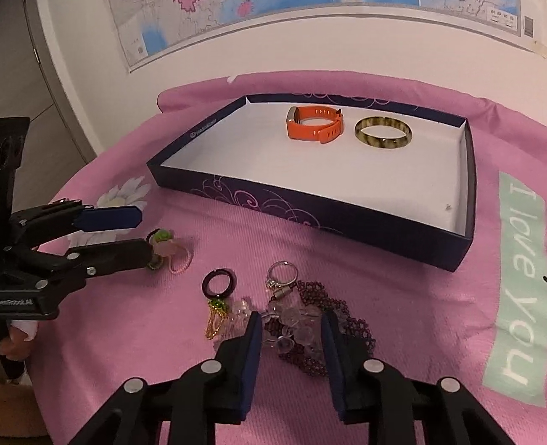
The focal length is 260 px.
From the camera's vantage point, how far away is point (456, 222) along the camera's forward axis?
0.495 ft

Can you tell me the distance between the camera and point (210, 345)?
131 millimetres

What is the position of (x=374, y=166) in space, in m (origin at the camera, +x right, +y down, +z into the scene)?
(0.088, -0.052, 0.211)

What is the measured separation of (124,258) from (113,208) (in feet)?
0.24

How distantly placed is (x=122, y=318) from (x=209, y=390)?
131 mm

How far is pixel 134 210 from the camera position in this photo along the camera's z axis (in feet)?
0.62

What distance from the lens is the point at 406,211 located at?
6.65 inches

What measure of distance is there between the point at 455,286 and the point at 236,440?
0.15m

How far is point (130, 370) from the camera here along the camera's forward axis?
12.6 cm

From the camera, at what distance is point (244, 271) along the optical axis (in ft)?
0.54

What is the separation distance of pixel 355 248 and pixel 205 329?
10.5 centimetres

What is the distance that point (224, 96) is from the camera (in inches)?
18.25

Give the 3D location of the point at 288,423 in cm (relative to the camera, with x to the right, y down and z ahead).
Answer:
(0.6, 9.2, 9.3)

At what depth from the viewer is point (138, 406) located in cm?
5.2

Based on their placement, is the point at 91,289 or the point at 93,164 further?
the point at 93,164

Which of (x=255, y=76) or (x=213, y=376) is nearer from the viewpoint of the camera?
(x=213, y=376)

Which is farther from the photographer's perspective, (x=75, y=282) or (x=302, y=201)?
(x=302, y=201)

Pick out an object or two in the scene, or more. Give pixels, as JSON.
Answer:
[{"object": "silver ring", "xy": [282, 273]}, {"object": "gold chain charm", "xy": [217, 319]}, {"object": "dark purple ring", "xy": [218, 283]}]
